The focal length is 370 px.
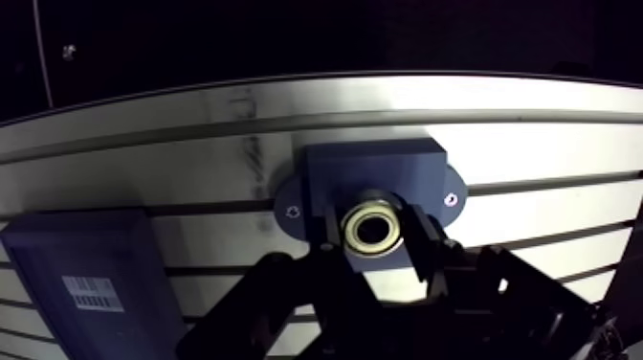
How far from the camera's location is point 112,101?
195 millimetres

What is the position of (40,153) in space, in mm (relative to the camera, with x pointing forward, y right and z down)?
(212, -191, -22)

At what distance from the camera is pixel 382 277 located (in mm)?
250

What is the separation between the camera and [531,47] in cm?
18.4

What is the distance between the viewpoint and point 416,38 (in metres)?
0.18

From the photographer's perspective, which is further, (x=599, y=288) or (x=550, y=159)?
(x=599, y=288)

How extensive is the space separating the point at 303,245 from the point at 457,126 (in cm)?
12.2

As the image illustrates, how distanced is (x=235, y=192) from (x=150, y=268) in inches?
3.06

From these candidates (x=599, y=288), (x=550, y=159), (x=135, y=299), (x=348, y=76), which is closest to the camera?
(x=348, y=76)

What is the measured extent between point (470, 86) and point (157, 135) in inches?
7.41

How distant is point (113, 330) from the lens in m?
0.27

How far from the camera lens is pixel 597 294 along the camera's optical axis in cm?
27.5

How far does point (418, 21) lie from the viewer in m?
0.18

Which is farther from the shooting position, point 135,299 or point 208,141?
point 135,299

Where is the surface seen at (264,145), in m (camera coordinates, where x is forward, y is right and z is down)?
(0.208, -0.024, -0.022)

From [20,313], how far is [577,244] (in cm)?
53.4

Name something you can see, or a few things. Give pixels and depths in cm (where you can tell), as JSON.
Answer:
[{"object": "metal ring bearing", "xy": [371, 211]}, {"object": "blue housing", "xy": [375, 169], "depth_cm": 18.9}]

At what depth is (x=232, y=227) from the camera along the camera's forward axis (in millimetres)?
231
